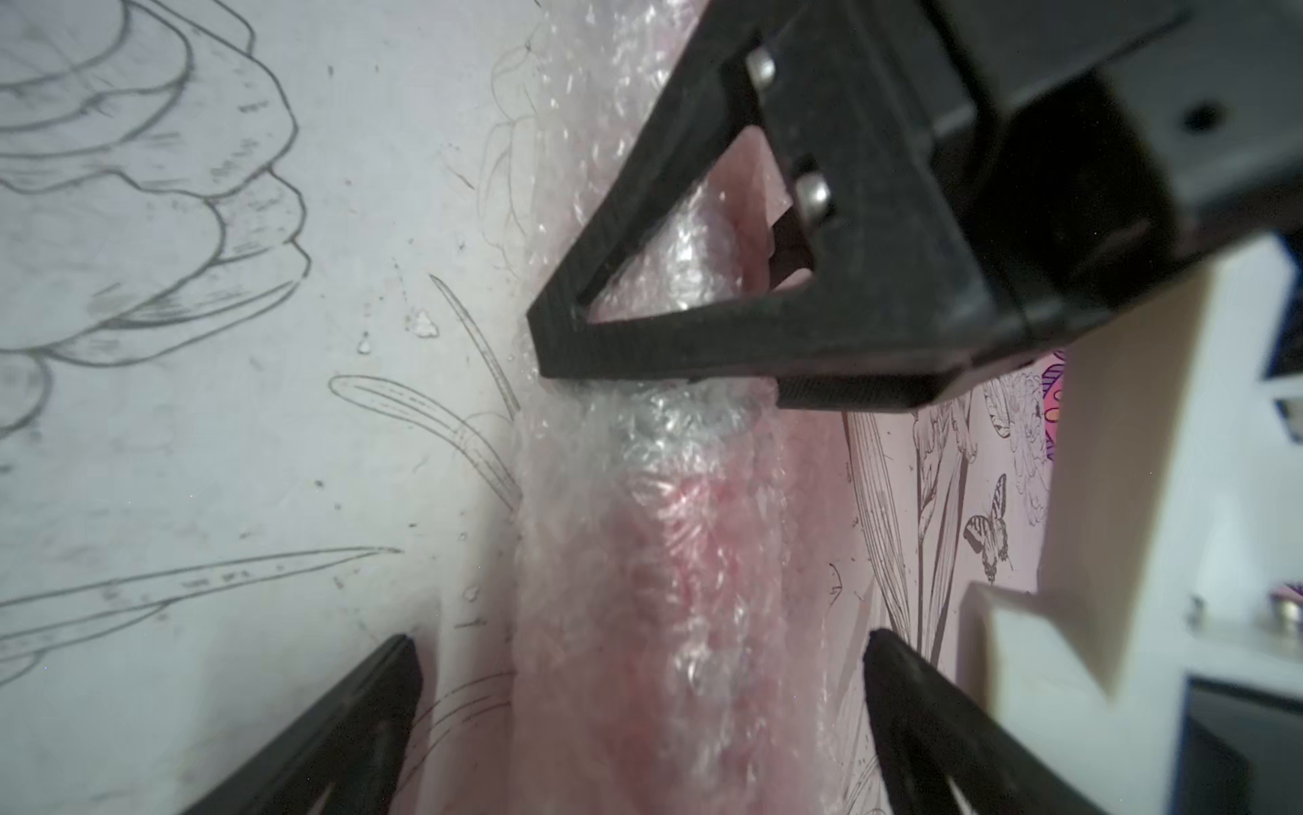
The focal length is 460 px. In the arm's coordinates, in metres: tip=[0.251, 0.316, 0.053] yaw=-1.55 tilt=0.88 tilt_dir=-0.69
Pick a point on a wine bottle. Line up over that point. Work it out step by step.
Wine bottle: at (677, 522)
Going straight down, the gripper lands at: (644, 661)
Error right in the image ≈ 0.001 m
Error up in the image ≈ 0.027 m
Image right, in the arm's axes = (cos(yaw), sin(yaw)) = (cos(-1.55), sin(-1.55)) = (0.021, -1.000)
Image up, in the arm's axes = (-sin(yaw), cos(yaw)) = (1.000, 0.021)
Move = error right · image right + error up · image up = 0.001 · (0.021, -1.000) + 0.027 · (1.000, 0.021) = (0.027, 0.000) m
Target = tip + move = (0.251, 0.316) + (0.027, 0.000) = (0.278, 0.316) m
Distance to move = √(0.027² + 0.000²) = 0.027 m
Lined up before the move (within 0.02 m)? 0.027 ≥ 0.02, so no
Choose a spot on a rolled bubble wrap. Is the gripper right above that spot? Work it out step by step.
Rolled bubble wrap: at (656, 600)
Going straight down, the gripper lands at: (644, 661)
Error right in the image ≈ -0.002 m
Error up in the image ≈ 0.012 m
Image right, in the arm's axes = (cos(yaw), sin(yaw)) = (cos(-1.55), sin(-1.55)) = (0.021, -1.000)
Image up, in the arm's axes = (-sin(yaw), cos(yaw)) = (1.000, 0.021)
Move = error right · image right + error up · image up = -0.002 · (0.021, -1.000) + 0.012 · (1.000, 0.021) = (0.012, 0.002) m
Target = tip + move = (0.251, 0.316) + (0.012, 0.002) = (0.263, 0.318) m
Distance to move = √(0.012² + 0.002²) = 0.012 m
Lined up (within 0.02 m)? 0.012 < 0.02, so yes
